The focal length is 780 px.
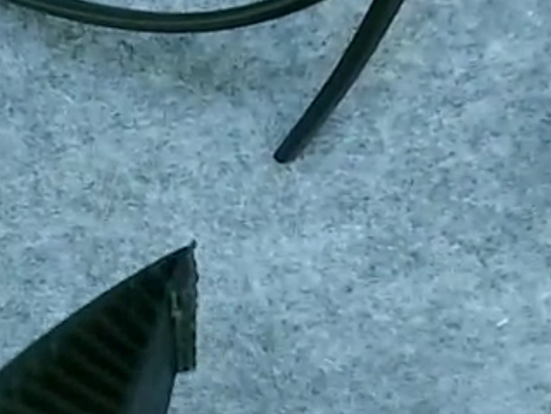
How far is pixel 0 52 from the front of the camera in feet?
0.499

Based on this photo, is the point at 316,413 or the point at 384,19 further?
the point at 316,413

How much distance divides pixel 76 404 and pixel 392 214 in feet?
0.289

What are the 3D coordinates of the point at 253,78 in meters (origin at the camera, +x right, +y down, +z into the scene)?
(-0.004, -0.026, 0.153)

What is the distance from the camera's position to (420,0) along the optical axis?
0.148 m

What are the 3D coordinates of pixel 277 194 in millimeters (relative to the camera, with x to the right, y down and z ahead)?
(0, -3, 164)

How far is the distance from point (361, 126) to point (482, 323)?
5.3cm

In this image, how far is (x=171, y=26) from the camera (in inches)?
5.44

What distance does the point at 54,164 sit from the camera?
162mm

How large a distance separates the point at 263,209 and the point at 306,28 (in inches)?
1.55

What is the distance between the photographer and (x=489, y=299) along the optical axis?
17.3 cm

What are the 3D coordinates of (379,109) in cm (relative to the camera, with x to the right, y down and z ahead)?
(2.1, -1.9, 15.6)

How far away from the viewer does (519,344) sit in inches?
6.99

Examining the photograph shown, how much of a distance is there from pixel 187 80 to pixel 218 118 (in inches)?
0.40

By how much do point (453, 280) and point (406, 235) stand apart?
1.5 cm

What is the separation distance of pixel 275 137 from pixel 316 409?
2.69 inches

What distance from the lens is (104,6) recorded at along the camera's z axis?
0.456 feet

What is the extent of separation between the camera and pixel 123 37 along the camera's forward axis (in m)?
0.150

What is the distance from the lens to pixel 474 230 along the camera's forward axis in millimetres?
166

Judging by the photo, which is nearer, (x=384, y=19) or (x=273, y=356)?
(x=384, y=19)
